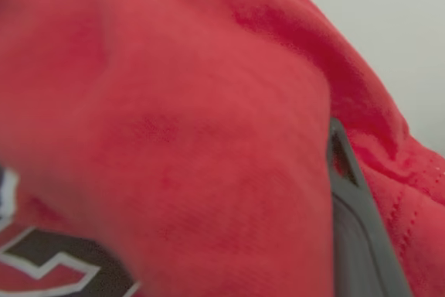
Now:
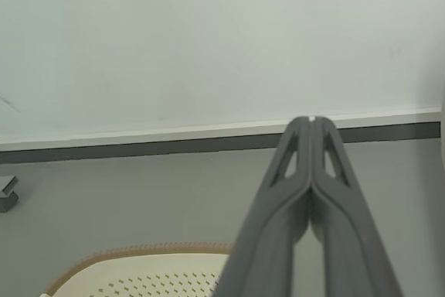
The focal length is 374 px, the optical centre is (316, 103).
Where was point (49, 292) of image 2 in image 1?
out of view
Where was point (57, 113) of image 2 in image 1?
out of view
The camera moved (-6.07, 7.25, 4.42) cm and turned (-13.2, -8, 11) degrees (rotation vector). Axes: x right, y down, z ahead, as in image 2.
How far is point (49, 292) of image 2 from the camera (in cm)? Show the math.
In image 1: out of view, so can't triangulate
Depth by eye ≈ 42.7 cm
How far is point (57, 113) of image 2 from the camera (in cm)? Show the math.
In image 1: out of view, so can't triangulate
Depth by eye ≈ 79.6 cm
